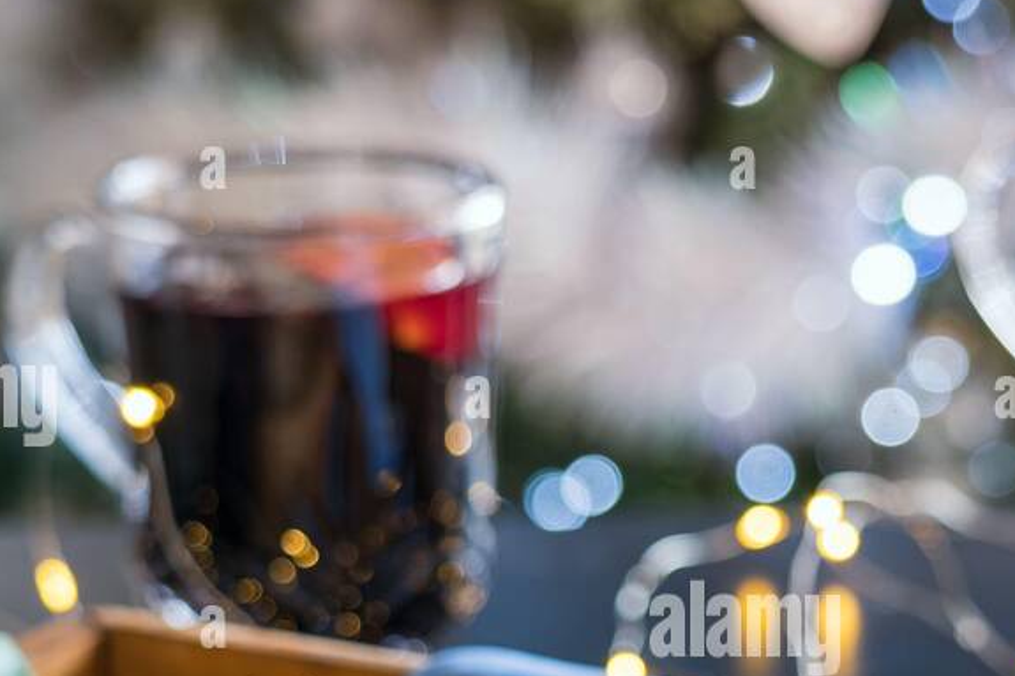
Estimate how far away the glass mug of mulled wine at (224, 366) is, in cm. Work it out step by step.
Opposite edges: (6, 347), (490, 347)
Real size ≈ 9.8 cm
Size in the image = 490 − 6 = 484 px
Focal length ≈ 2690 px
Depth = focal length × real size ÷ size in the image = 2690 × 9.8 ÷ 484 = 54.5 cm
